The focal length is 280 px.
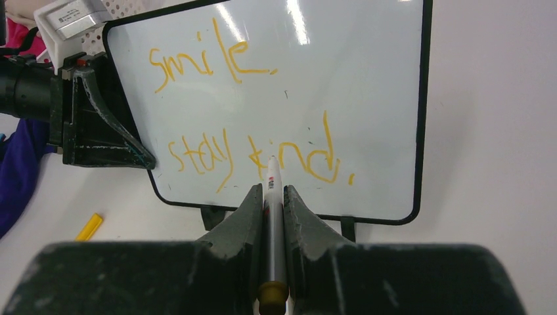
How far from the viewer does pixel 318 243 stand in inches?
3.00

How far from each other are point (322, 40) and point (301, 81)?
0.04 meters

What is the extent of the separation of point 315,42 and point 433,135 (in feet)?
0.65

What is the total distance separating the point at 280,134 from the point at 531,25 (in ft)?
1.33

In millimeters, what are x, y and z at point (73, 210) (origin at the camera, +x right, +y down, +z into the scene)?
(-290, 75, 400)

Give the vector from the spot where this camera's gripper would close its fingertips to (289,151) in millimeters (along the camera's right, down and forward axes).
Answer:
(15, -24, 148)

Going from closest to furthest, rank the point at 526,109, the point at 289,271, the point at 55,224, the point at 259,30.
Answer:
the point at 289,271, the point at 259,30, the point at 526,109, the point at 55,224

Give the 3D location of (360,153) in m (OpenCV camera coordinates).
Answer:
(0.085, -0.005, 0.287)

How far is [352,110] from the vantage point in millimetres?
270

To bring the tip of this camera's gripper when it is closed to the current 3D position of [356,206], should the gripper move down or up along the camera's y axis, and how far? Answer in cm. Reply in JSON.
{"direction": "down", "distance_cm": 3.5}

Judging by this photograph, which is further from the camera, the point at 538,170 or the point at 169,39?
the point at 538,170

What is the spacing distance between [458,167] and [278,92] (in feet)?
0.72

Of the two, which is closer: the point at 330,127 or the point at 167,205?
the point at 330,127

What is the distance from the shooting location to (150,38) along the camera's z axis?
0.882 feet

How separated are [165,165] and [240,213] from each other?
0.864 feet

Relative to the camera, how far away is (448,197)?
0.30 m

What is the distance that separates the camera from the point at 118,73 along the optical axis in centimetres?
29.5

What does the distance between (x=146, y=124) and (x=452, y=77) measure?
0.40 metres

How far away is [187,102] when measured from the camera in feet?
0.98

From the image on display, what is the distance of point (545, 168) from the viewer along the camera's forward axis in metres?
0.30

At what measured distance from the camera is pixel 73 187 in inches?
16.61

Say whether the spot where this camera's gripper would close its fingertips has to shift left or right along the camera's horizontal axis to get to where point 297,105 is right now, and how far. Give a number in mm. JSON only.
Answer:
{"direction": "right", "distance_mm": 21}

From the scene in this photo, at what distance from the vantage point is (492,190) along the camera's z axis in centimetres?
29.7

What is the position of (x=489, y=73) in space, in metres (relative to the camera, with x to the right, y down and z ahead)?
(0.281, -0.112, 0.373)

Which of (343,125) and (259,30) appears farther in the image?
(343,125)

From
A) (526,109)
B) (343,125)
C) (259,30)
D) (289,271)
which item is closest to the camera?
(289,271)

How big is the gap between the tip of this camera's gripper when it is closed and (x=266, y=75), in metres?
0.15
